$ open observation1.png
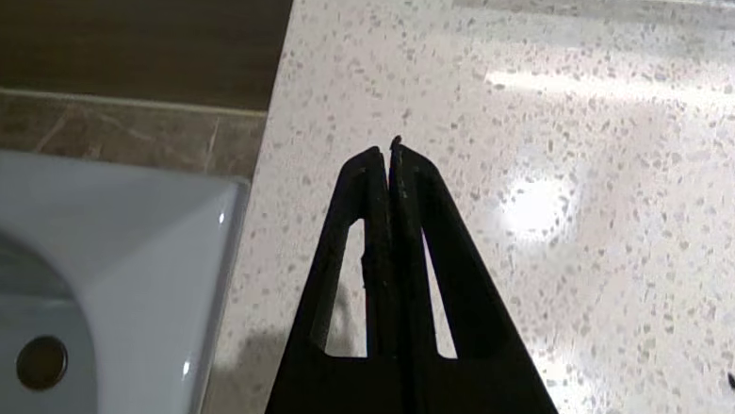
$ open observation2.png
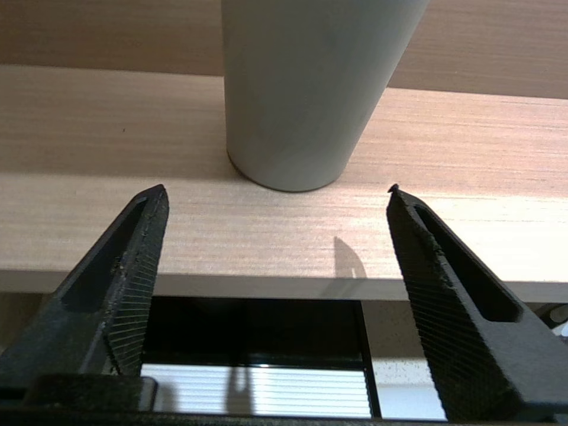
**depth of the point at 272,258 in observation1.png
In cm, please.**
approx. 29.0 cm

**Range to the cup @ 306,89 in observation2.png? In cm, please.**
approx. 14.3 cm

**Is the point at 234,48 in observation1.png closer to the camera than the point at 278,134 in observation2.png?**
no

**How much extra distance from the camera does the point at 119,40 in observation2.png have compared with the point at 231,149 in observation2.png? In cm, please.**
approx. 4.8 cm

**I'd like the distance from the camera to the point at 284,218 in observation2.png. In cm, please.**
approx. 17.6 cm

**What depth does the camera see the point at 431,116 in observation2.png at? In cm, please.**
approx. 26.3 cm

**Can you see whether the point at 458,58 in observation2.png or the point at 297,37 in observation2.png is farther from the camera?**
the point at 458,58 in observation2.png

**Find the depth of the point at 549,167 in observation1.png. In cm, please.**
approx. 29.7 cm

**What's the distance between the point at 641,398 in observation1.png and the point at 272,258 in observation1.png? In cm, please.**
approx. 17.1 cm

